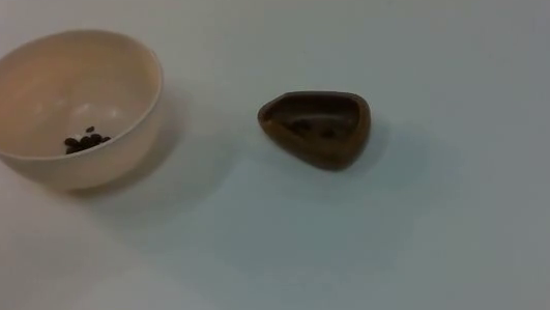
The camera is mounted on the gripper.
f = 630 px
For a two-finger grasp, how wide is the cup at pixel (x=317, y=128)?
The real-world width of the cup at pixel (x=317, y=128) is close to 86 mm.
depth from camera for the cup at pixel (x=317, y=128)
In camera coordinates, the cup at pixel (x=317, y=128) has a depth of 516 mm.
